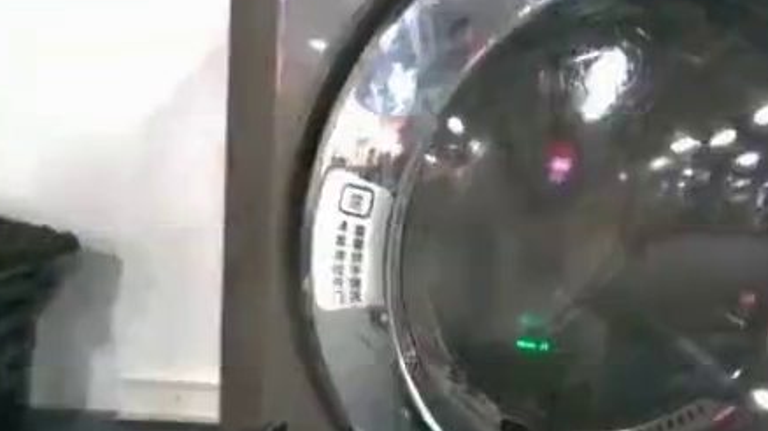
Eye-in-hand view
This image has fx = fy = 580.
From the camera, how far is the white sticker at column 342, row 240? [centimetres] Tell me briefly.
Looks like 43.7 cm.
the white sticker at column 342, row 240 how wide
[centimetres] Answer in a sentence.
I'd estimate 5.4 cm.
What's the overall length of the white sticker at column 342, row 240? [centimetres] Tell me briefly.
About 10.2 cm.
